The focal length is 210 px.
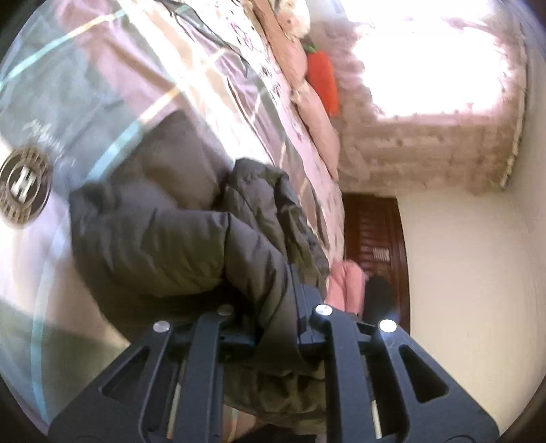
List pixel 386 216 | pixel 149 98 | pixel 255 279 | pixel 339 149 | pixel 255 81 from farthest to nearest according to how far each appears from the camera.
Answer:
pixel 386 216 → pixel 339 149 → pixel 255 81 → pixel 149 98 → pixel 255 279

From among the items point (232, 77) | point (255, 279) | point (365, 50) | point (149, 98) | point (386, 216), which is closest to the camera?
point (255, 279)

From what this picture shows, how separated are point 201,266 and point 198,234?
1.5 centimetres

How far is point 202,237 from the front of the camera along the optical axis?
88mm

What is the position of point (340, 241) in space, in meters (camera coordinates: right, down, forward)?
(0.522, 0.199, 1.568)

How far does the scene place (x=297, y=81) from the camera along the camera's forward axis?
0.943 m

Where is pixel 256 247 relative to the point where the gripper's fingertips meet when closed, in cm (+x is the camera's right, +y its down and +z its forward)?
(-0.7, -2.1, -4.1)

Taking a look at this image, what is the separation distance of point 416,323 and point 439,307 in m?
0.259

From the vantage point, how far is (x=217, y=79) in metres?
0.391

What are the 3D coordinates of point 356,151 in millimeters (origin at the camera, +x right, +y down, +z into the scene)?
(689, -536, 1588)

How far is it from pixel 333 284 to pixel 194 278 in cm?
114.8

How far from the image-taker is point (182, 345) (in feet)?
0.201

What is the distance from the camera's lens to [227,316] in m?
0.076

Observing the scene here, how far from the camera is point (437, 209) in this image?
161.0cm

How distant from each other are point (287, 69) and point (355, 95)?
24.66 inches

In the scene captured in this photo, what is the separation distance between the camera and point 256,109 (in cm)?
55.8

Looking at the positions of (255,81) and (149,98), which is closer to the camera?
(149,98)

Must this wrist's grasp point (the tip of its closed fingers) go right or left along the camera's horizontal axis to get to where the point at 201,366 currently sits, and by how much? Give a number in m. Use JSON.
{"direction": "left", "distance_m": 0.021}

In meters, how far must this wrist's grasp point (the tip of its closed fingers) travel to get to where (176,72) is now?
0.373

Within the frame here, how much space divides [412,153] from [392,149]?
0.655 feet

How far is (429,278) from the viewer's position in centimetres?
138.4

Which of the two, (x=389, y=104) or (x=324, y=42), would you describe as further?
(x=389, y=104)

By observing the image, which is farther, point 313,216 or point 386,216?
point 386,216

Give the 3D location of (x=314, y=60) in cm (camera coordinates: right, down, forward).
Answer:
(24.9, -95.0, 99.5)

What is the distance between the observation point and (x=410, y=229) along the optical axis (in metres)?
1.678

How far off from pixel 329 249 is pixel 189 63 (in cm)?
110.1

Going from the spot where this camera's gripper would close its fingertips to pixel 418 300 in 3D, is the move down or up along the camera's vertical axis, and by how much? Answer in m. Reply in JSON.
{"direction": "down", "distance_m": 0.674}
